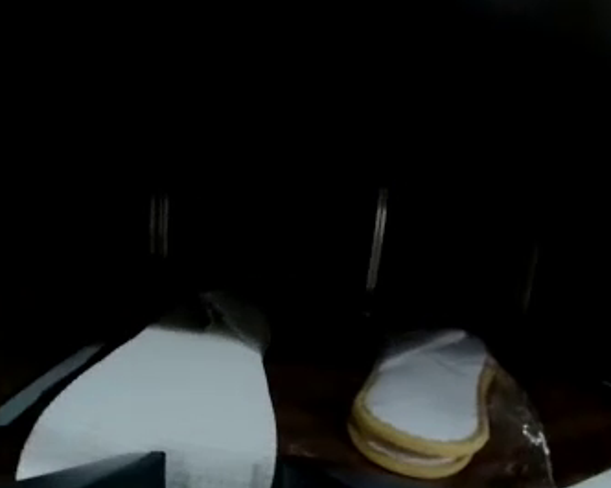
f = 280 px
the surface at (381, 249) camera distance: 18.0 inches
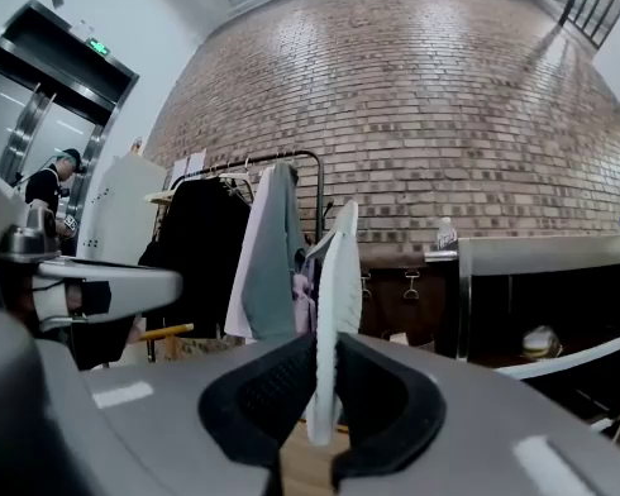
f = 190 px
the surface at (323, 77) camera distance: 41.3 inches
